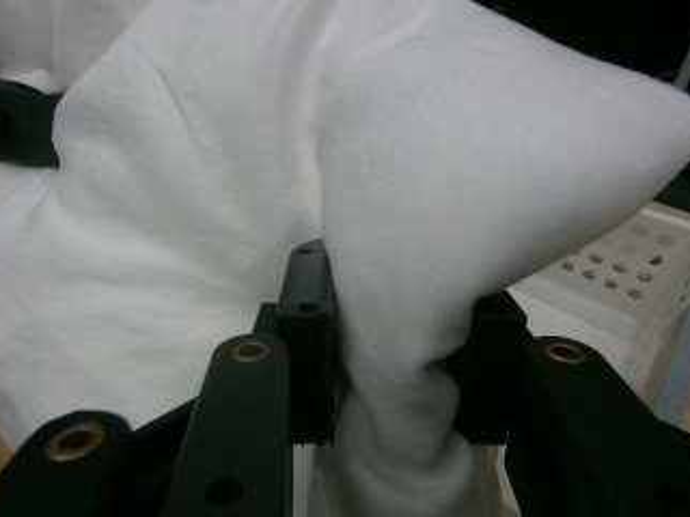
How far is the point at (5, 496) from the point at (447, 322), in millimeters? Just about 61 mm.
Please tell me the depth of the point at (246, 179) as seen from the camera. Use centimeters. Depth: 11.6 cm.
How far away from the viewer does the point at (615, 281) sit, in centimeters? 32.4 cm, roughly.
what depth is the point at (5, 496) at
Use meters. I'd estimate 0.049 m.
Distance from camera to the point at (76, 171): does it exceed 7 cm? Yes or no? Yes.
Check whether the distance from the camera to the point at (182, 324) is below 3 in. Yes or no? No.
